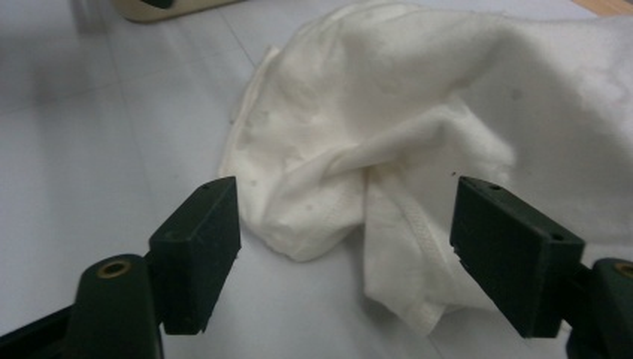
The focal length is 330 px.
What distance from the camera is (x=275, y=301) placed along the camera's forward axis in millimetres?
148

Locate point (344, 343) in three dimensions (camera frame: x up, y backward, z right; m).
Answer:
(-0.071, -0.139, 0.012)

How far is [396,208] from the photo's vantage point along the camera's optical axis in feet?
0.441

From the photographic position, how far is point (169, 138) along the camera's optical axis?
19.9cm

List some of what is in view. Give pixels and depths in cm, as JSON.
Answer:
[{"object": "cloth", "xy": [388, 171], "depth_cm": 13.9}]

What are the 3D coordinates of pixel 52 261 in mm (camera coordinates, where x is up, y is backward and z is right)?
(-40, -157, -128)

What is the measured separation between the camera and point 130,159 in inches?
7.50

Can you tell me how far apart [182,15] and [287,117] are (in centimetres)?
18.8

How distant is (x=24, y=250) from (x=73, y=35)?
0.180 metres

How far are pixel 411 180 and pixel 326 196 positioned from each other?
0.038m

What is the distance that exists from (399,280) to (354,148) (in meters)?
0.056

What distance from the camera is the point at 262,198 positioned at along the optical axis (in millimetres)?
155

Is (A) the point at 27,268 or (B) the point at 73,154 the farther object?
(B) the point at 73,154

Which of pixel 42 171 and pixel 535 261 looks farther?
pixel 42 171

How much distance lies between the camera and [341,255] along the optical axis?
16.1cm

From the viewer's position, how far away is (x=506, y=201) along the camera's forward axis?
7.8 cm

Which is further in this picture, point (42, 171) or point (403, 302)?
point (42, 171)

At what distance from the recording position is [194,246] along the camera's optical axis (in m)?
0.068
